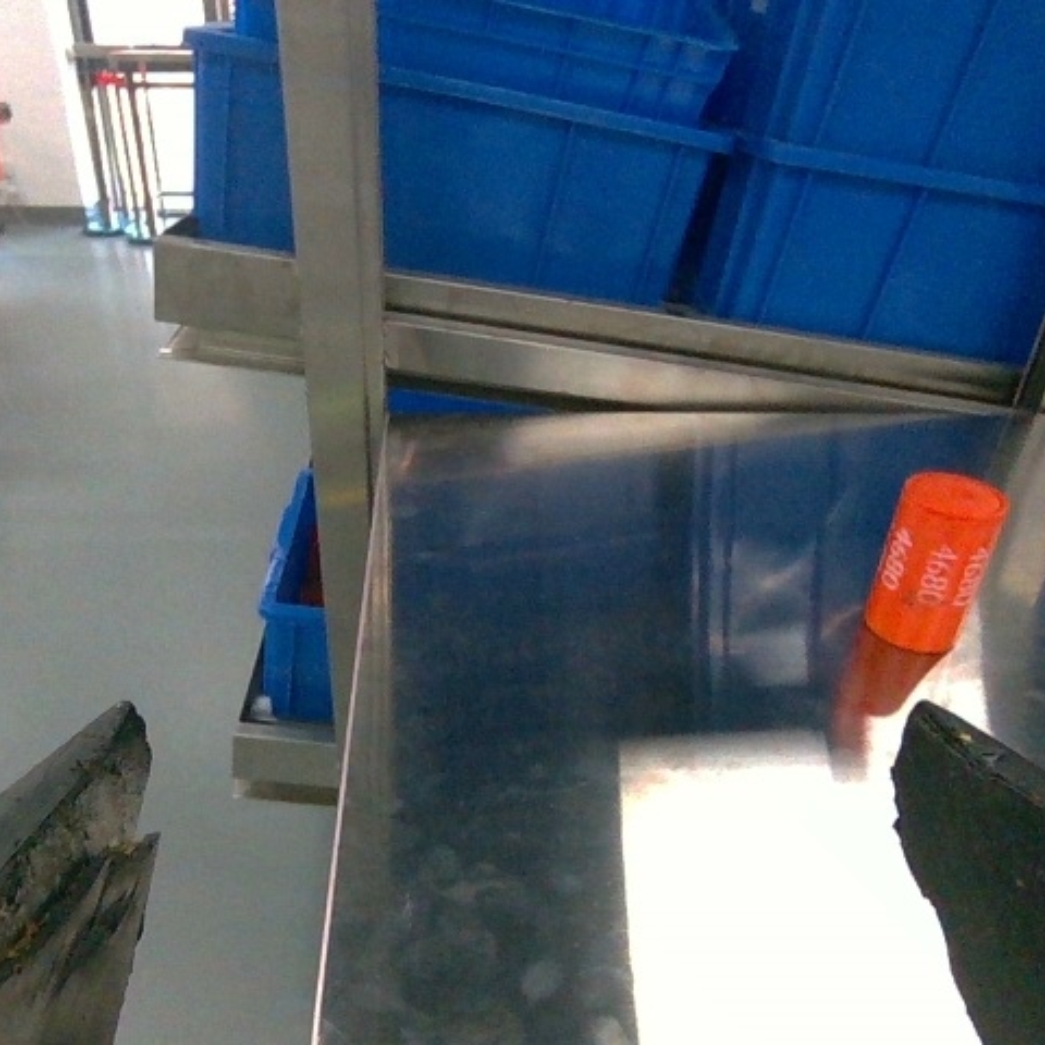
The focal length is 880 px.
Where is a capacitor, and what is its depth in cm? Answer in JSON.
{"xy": [935, 562], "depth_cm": 43.0}
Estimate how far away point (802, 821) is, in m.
0.35
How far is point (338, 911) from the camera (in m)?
0.31
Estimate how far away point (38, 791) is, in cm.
8.1
